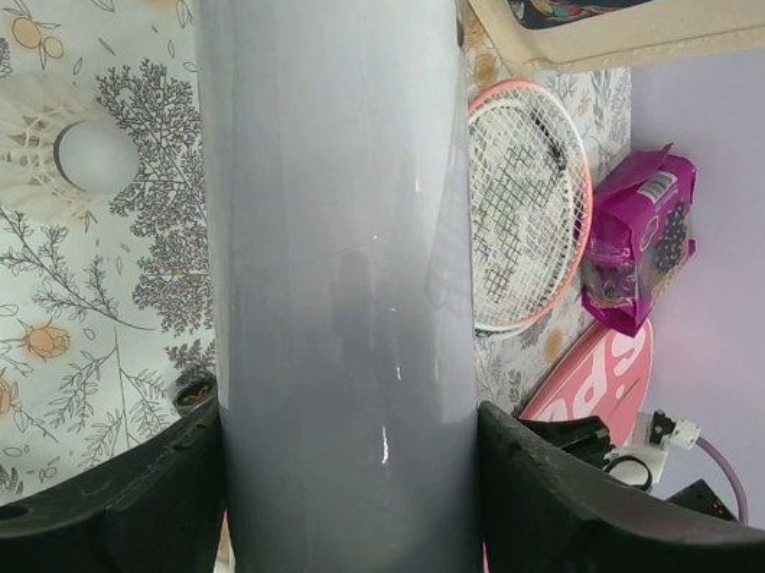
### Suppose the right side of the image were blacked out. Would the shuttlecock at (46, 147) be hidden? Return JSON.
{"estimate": "no"}

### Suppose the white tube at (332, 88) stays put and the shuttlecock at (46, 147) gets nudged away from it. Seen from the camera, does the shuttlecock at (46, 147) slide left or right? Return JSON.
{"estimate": "left"}

